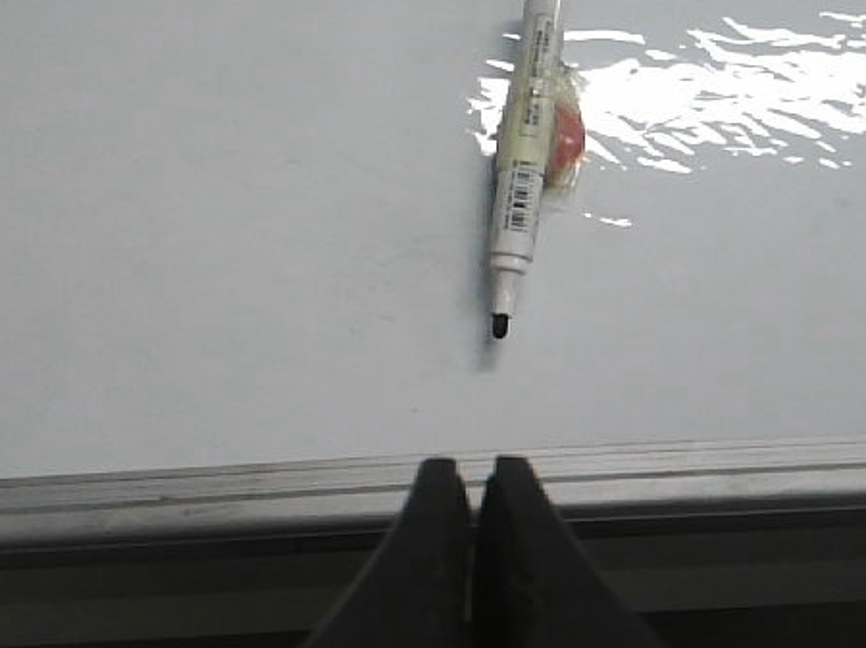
> how much do i slide the jaws over and up or down so they're lined up on the white marker
Roughly is fine. Tell me briefly.
Roughly 2 centimetres to the right and 0 centimetres up.
> gripper pushed 10 centimetres where it points... still short of the white marker? (yes/no)
yes
